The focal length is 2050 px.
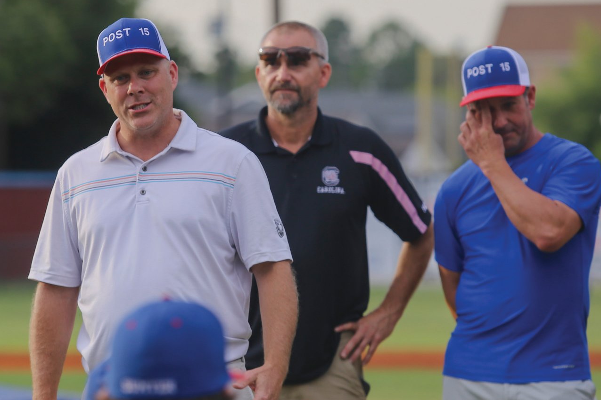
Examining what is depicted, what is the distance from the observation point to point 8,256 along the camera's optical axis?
57959 mm

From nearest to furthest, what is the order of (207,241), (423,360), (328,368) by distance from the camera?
(207,241), (328,368), (423,360)

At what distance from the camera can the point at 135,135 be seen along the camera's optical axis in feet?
27.4

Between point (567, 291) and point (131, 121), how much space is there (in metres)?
2.00

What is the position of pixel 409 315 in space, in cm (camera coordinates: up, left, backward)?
(-226, -214, -3999)

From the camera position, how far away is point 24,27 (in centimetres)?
7046

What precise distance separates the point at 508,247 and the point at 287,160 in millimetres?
1691

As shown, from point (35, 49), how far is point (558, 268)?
6312cm

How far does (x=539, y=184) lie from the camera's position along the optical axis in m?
8.97

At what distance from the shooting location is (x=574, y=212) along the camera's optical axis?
861 cm

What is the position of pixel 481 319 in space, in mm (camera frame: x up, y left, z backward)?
(-516, -782, -8838)

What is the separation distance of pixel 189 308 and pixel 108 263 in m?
3.46

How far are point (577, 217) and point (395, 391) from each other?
13881 mm

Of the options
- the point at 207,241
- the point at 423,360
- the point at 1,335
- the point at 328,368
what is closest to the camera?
the point at 207,241

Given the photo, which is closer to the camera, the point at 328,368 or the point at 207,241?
the point at 207,241

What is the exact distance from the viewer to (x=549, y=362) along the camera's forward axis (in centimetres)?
856

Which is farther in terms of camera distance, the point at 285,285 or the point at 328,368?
the point at 328,368

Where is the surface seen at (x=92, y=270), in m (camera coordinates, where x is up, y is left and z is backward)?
(-0.28, 0.83, -8.17)

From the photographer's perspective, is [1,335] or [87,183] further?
[1,335]

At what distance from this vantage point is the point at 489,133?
887 cm

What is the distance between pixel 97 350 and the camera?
319 inches

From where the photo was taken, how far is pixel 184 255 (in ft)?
26.0

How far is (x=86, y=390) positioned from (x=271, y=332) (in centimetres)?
148
